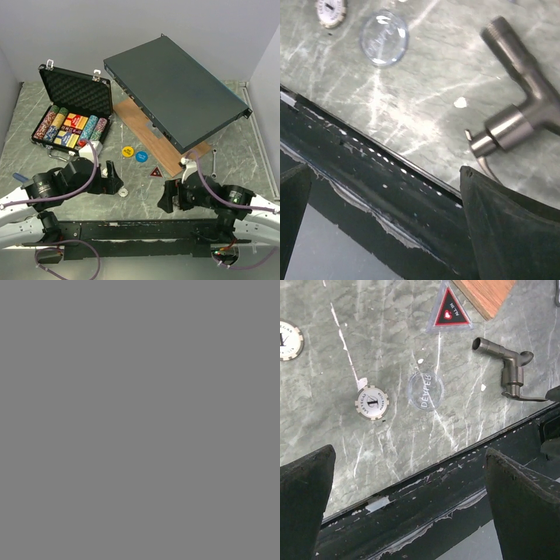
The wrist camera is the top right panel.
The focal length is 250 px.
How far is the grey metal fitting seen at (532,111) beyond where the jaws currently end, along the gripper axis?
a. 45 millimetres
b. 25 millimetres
a. 45 millimetres
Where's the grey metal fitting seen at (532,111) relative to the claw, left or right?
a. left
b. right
b. right
